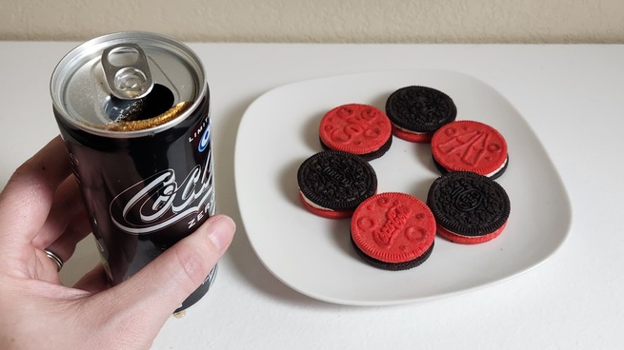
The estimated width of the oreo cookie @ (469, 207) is 0.041 metres.
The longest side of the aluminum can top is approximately 0.060 metres.
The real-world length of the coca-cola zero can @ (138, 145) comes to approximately 0.113 metres.
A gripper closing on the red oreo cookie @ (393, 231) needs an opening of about 0.042 metres.
